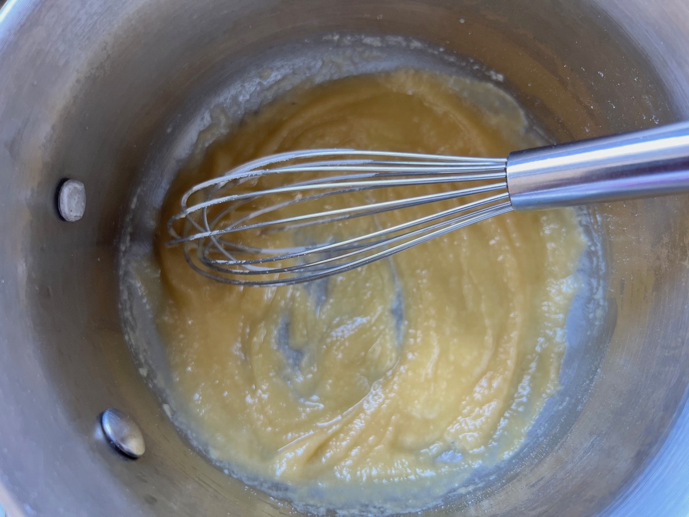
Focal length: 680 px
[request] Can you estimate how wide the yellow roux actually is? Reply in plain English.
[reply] Edge to edge, the yellow roux spans 0.141 m.
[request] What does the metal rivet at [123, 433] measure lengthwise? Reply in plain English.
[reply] The span of the metal rivet at [123, 433] along its longest direction is 0.015 m.
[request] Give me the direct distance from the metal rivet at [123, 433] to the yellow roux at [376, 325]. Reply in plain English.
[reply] The direct distance between the metal rivet at [123, 433] and the yellow roux at [376, 325] works out to 0.083 m.
